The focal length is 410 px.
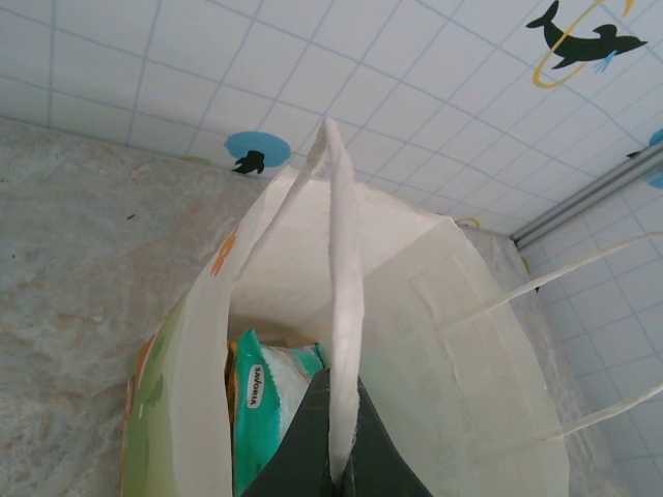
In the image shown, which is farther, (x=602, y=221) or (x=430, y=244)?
(x=602, y=221)

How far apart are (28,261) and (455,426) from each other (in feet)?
1.211

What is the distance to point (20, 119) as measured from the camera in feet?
1.420

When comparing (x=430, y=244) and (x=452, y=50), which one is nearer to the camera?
(x=430, y=244)

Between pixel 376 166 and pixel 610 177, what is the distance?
46.7 centimetres

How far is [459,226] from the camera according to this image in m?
0.806

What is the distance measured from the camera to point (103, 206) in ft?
1.359

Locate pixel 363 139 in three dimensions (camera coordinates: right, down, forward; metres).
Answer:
(0.045, -0.154, 0.563)

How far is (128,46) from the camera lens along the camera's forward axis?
1.286 ft

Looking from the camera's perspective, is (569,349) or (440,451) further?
(569,349)

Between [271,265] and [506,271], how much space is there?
2.111ft

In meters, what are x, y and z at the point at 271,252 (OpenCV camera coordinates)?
(-0.034, 0.001, 0.236)

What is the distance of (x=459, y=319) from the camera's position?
246 mm

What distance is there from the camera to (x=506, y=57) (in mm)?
486

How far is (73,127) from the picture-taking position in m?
0.457

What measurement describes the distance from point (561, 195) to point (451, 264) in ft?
2.233

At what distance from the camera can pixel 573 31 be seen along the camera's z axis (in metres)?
0.472
